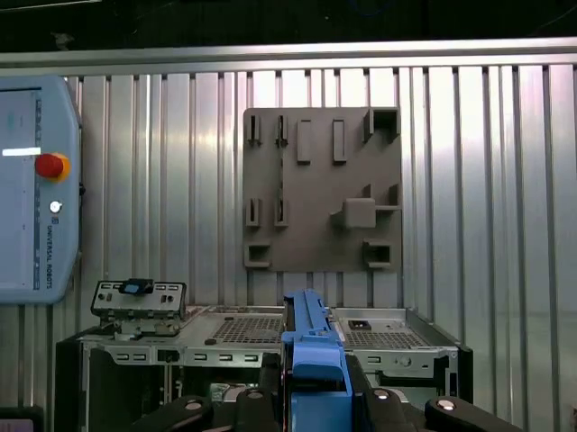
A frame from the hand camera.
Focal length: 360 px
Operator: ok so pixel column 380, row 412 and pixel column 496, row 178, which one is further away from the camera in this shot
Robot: pixel column 496, row 178
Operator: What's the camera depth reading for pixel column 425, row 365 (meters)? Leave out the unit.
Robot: 0.298
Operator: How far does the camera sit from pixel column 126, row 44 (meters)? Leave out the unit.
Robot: 1.342
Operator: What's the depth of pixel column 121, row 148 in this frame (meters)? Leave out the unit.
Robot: 0.490
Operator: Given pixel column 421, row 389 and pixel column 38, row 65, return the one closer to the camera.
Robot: pixel column 421, row 389
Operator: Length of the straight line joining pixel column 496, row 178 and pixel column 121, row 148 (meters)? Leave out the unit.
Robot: 0.511
